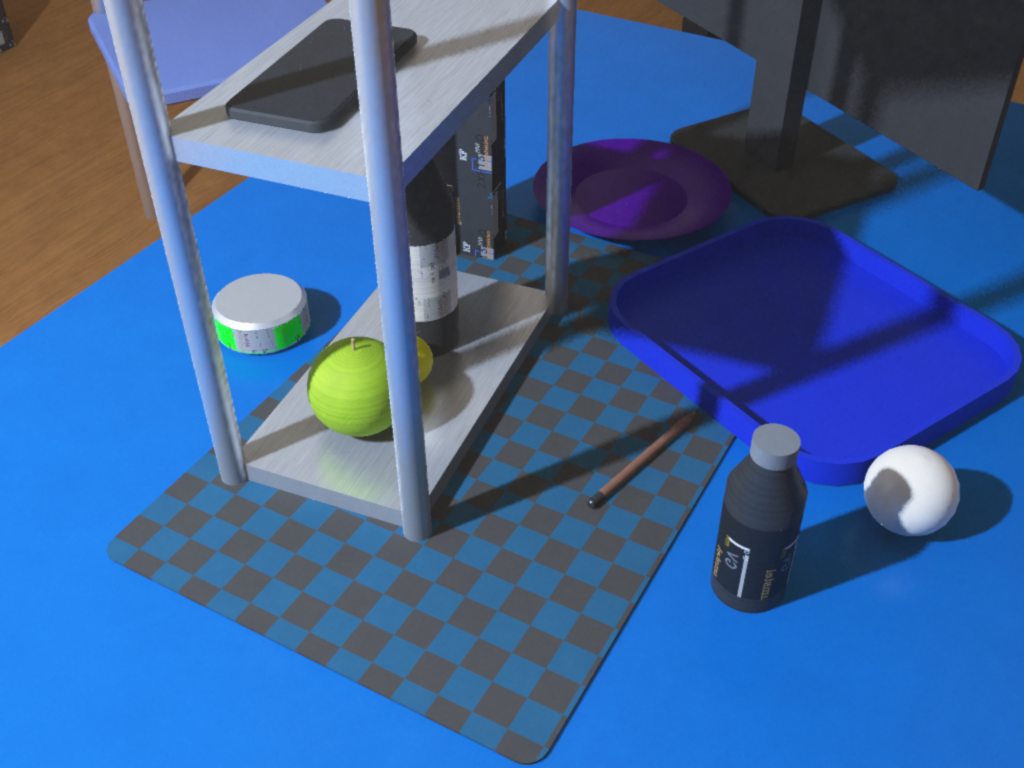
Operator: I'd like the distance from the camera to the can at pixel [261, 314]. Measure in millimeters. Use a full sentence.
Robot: From where the picture was taken, the can at pixel [261, 314] is about 993mm away.
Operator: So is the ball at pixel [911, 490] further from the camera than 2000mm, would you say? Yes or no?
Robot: no
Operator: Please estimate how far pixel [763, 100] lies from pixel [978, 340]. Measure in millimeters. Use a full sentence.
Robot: Pixel [978, 340] lies at a distance from pixel [763, 100] of about 363mm.
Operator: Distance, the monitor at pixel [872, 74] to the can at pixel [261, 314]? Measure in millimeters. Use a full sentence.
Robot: From the monitor at pixel [872, 74] to the can at pixel [261, 314] it is 626mm.
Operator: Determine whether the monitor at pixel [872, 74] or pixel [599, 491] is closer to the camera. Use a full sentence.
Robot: Depth-wise, of the monitor at pixel [872, 74] and pixel [599, 491], the nearer is pixel [599, 491].
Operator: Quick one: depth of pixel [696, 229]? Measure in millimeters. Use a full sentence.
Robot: The distance between the camera and pixel [696, 229] comes out to 1122mm.
